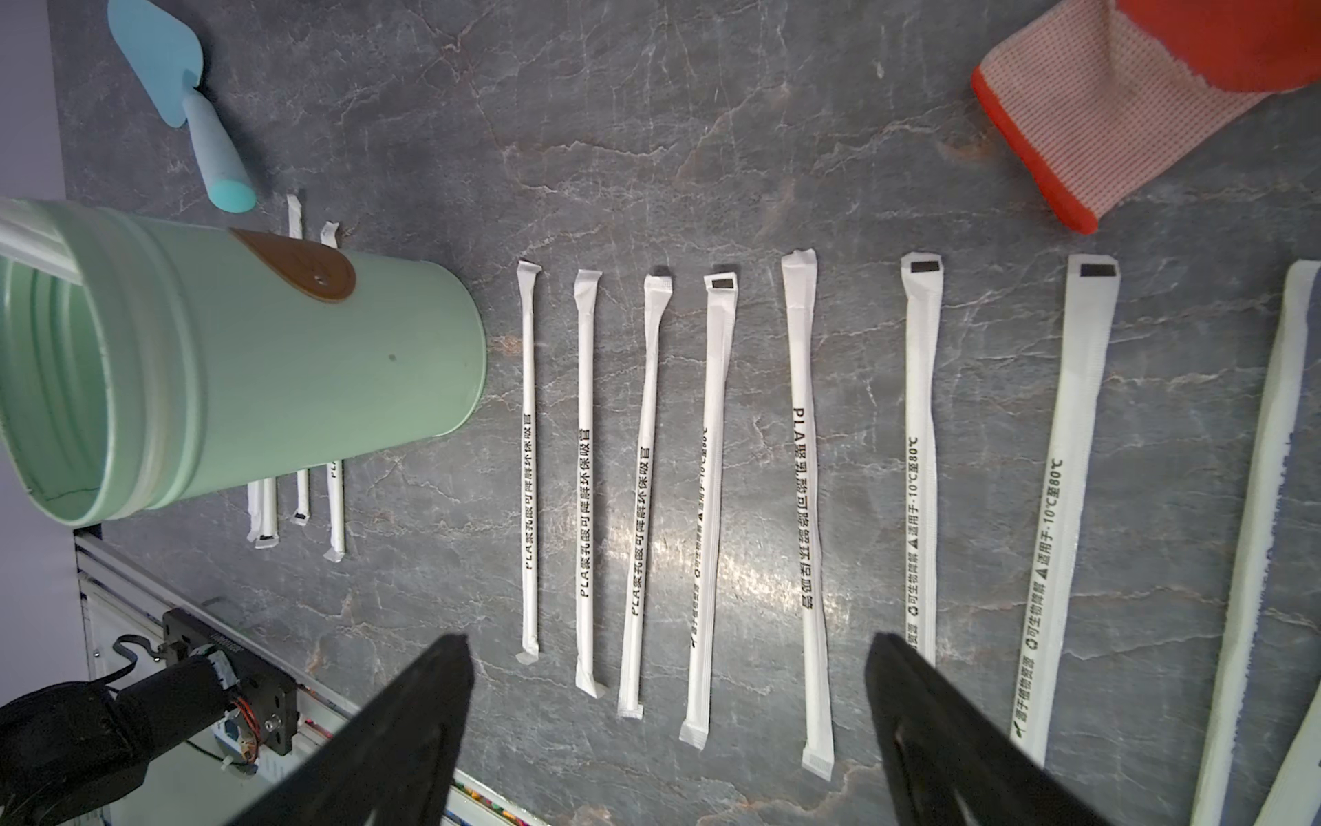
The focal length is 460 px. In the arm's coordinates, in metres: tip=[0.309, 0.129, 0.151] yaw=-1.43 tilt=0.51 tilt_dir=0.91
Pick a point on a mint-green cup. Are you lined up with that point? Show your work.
Mint-green cup: pixel (186, 380)
Spot straight below the gripper: (770, 484)
Error right in the picture ~ -0.176 m
Error up in the picture ~ 0.049 m
Picture right, in the arm's axes = (cos(yaw), sin(yaw)) = (cos(-1.43), sin(-1.43)) = (0.140, -0.990)
Picture up, in the arm's axes = (-sin(yaw), cos(yaw)) = (0.990, 0.140)
Move = error right * picture right + error up * picture up = -0.176 * (0.140, -0.990) + 0.049 * (0.990, 0.140) = (0.024, 0.181) m
Target = tip + move = (0.309, 0.129) + (0.024, 0.181) = (0.333, 0.310) m
Length of the move = sqrt(0.024**2 + 0.181**2) = 0.183 m
Lined up (within 0.02 m)? 0.183 >= 0.02, so no
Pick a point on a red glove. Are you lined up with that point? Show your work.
Red glove: pixel (1117, 81)
Spot straight below the gripper: (770, 484)
Error right in the picture ~ 0.114 m
Error up in the picture ~ 0.146 m
Picture right, in the arm's axes = (cos(yaw), sin(yaw)) = (cos(-1.43), sin(-1.43)) = (0.140, -0.990)
Picture up, in the arm's axes = (-sin(yaw), cos(yaw)) = (0.990, 0.140)
Move = error right * picture right + error up * picture up = 0.114 * (0.140, -0.990) + 0.146 * (0.990, 0.140) = (0.161, -0.092) m
Target = tip + move = (0.309, 0.129) + (0.161, -0.092) = (0.470, 0.037) m
Length of the move = sqrt(0.161**2 + (-0.092)**2) = 0.185 m
Lined up (within 0.02 m)? 0.185 >= 0.02, so no
